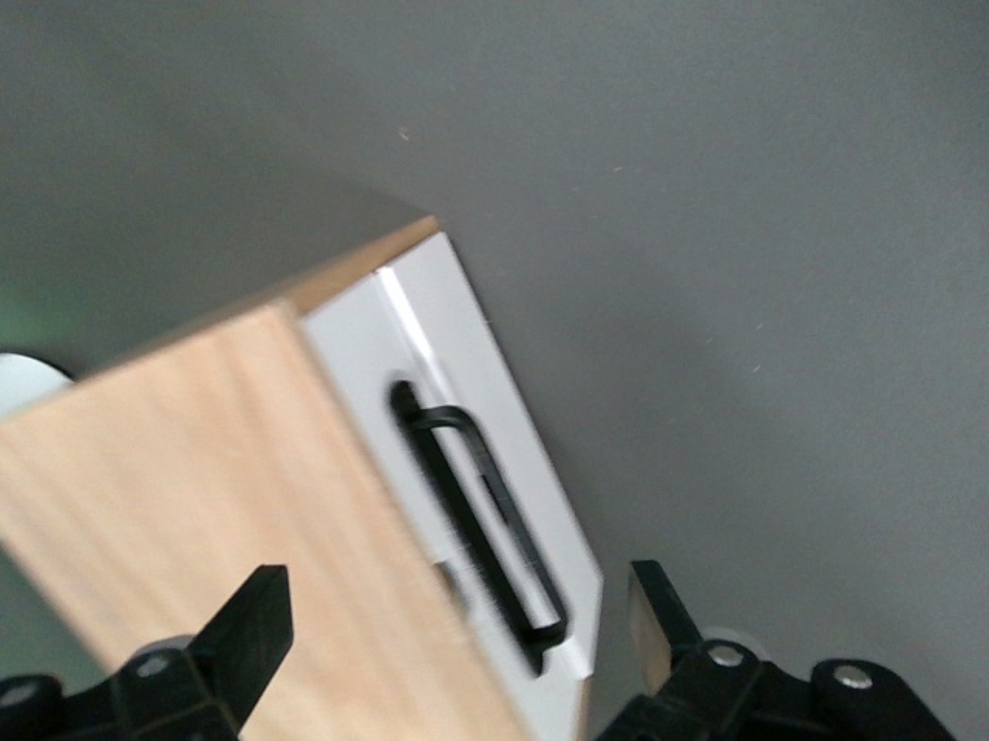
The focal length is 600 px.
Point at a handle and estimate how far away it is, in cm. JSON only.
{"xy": [421, 423], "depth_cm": 31.2}
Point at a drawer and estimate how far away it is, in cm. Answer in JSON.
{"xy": [410, 324], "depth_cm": 34.0}
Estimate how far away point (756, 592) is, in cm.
50.2
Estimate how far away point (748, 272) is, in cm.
39.9
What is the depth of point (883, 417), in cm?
41.9
